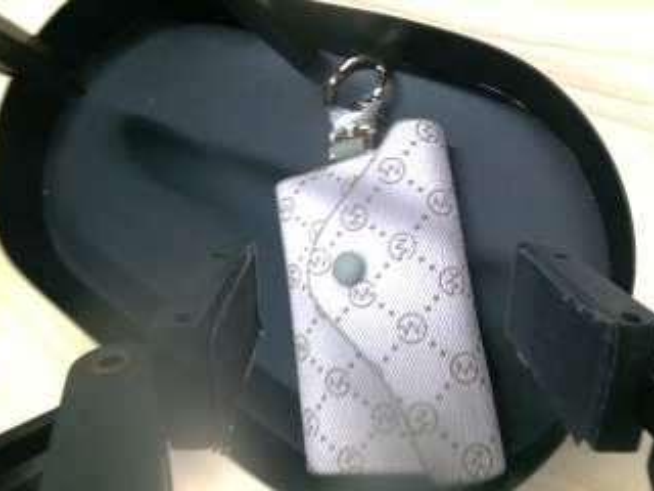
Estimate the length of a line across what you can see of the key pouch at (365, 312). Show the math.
Actual span ≈ 5.9 cm
Edges: (292, 325), (473, 295)
Span in the image = √((473 − 292)² + (325 − 295)²) = 183 px
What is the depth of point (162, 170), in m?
0.21
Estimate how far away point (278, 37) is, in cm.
17.2
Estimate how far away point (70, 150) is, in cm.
24.8
